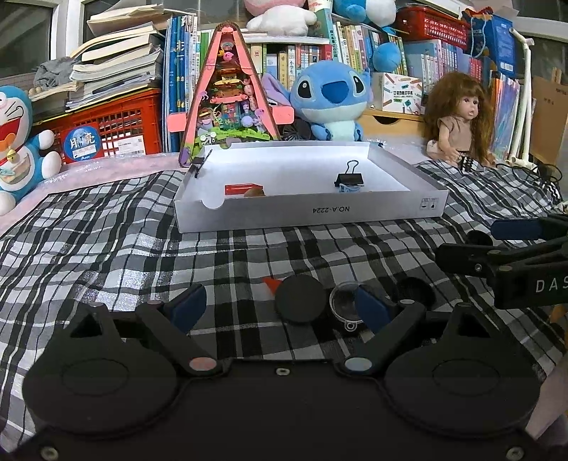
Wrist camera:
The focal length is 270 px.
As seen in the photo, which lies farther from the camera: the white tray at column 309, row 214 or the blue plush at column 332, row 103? The blue plush
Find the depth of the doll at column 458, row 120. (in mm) Around 480 mm
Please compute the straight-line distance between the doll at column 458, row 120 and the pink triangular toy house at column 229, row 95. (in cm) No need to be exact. Around 50 cm
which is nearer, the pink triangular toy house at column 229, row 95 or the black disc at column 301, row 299 The black disc
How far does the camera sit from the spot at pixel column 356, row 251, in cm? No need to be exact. Around 21 cm
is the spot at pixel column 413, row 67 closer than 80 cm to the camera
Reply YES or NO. YES
